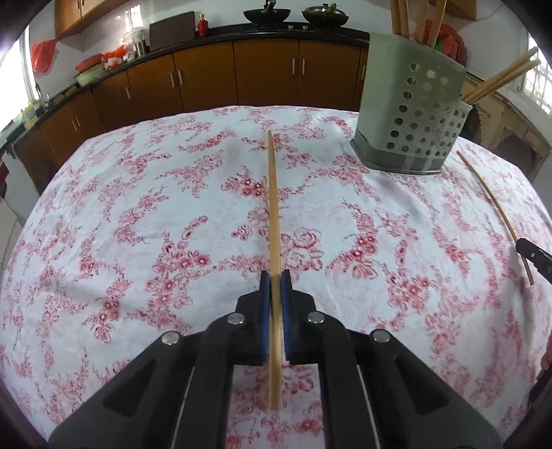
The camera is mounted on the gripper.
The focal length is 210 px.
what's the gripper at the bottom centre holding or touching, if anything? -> It's holding a thin wooden stick that looks like a chopstick.
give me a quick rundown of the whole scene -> A table with a white and red floral cloth fills most of the view, with a grey-green perforated holder of wooden sticks near the back right. Black gripper fingers come in from the bottom, and another black gripper is partly visible at the right edge. Behind the table is a kitchen counter with brown cabinets and dark pans on top.
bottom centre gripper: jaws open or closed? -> Closed, nearly together
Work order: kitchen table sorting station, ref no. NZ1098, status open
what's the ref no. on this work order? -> NZ1098
Measure the tablecloth at pixel (138, 214) to the chopstick at pixel (273, 214), straight line. Measure in metres. Number only. -> 0.125
How long would a straight line from pixel (339, 130) to the holder at pixel (410, 114) be (metres)? Number only. -> 0.116
